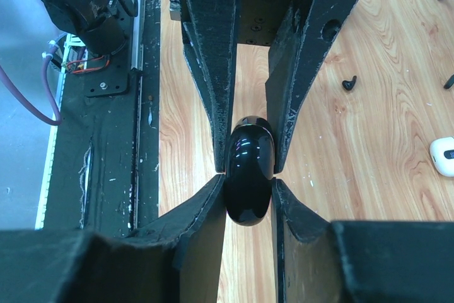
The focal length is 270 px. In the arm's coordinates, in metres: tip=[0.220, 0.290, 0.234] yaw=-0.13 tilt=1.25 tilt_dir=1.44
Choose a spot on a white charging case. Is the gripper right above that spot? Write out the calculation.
White charging case: pixel (448, 149)
Spot straight below the gripper: (248, 182)
Error right in the image ~ 0.255 m
Error up in the image ~ 0.093 m
Image right, in the arm's axes = (cos(yaw), sin(yaw)) = (cos(-0.13), sin(-0.13)) = (0.992, -0.130)
Image up, in the arm's axes = (-sin(yaw), cos(yaw)) = (0.130, 0.992)
Move = error right * image right + error up * image up = 0.255 * (0.992, -0.130) + 0.093 * (0.130, 0.992) = (0.265, 0.059) m
New position = tip + move = (0.220, 0.290) + (0.265, 0.059) = (0.485, 0.349) m
Distance to move = sqrt(0.265**2 + 0.059**2) = 0.271 m
Lined up (within 0.02 m)? 0.271 >= 0.02, so no
